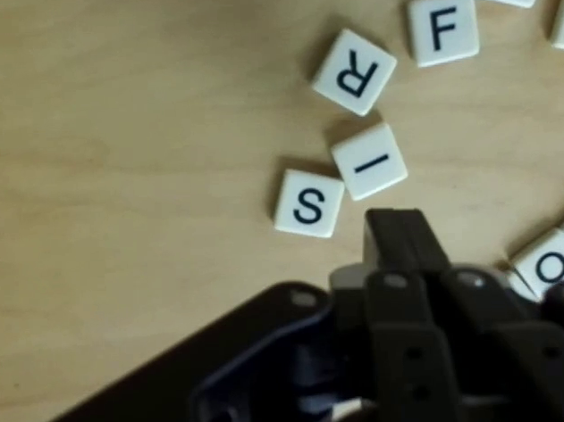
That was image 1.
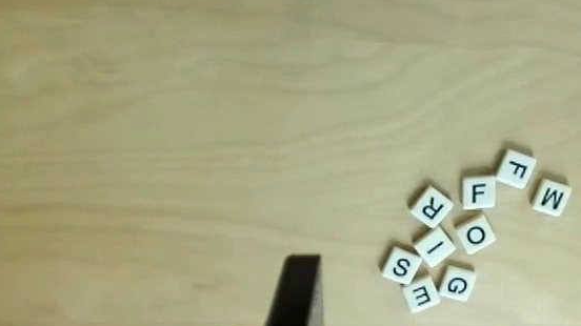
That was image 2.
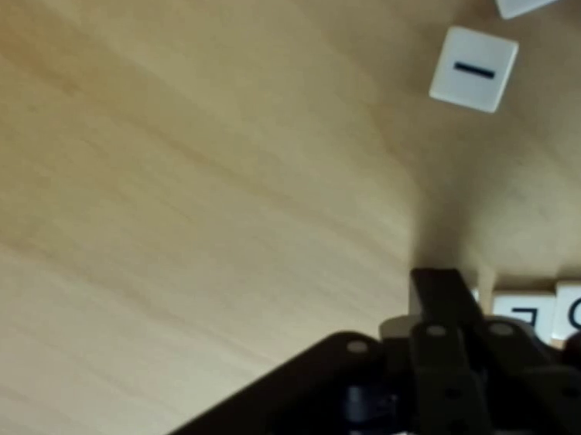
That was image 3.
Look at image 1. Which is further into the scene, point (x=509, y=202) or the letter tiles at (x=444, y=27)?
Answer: Point (x=509, y=202).
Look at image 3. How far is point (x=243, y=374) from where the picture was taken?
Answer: Approx. 188 mm.
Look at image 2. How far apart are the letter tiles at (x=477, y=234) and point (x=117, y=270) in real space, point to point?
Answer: Approx. 204 mm.
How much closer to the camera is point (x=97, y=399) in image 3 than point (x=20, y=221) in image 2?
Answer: 233 mm.
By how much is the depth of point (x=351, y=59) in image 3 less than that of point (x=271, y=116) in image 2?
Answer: 263 mm.
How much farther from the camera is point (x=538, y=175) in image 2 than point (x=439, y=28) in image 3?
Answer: 283 mm.
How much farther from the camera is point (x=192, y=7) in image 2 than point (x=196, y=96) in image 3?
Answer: 238 mm.
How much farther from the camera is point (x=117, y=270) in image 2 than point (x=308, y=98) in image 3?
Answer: 283 mm.
